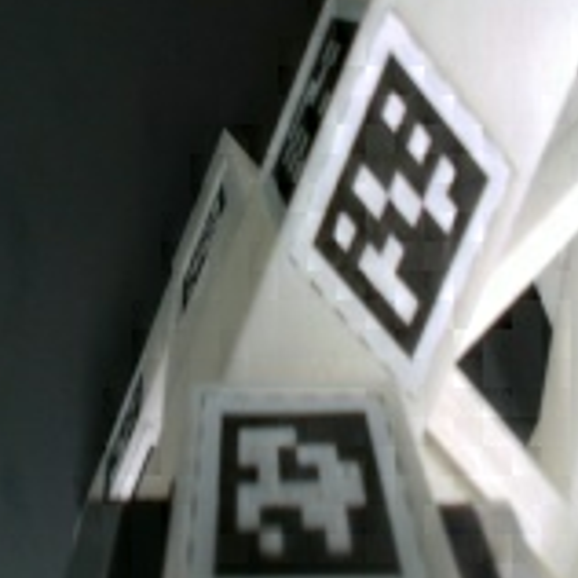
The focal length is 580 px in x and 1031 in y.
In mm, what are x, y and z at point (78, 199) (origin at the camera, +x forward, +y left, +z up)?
(176, 65, 16)

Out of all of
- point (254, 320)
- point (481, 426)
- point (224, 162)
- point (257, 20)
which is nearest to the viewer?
point (254, 320)

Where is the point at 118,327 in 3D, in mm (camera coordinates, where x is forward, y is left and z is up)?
(185, 55, -7)

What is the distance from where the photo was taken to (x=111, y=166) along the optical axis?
0.577 feet

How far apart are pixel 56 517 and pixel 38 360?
0.104 feet

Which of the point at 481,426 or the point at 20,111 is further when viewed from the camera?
the point at 20,111

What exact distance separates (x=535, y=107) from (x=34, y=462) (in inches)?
6.36

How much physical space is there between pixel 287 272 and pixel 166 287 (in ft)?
0.321

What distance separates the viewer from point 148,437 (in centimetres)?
15.3

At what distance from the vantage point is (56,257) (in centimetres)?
17.8

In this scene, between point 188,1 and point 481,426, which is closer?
point 481,426

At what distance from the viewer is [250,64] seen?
0.583 ft

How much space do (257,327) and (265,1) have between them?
9.8cm

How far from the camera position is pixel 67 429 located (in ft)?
0.615

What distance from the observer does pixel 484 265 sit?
9.8 centimetres

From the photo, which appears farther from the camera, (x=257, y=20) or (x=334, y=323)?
(x=257, y=20)

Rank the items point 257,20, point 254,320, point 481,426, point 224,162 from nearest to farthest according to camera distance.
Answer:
point 254,320, point 481,426, point 224,162, point 257,20

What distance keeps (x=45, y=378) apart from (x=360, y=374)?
0.124 m

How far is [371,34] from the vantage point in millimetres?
91

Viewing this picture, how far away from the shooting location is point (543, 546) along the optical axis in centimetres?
12.5

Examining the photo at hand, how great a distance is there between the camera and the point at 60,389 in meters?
0.185

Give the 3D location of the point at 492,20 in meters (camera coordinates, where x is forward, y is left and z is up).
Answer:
(0.093, -0.032, 0.024)

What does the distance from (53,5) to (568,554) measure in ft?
0.508
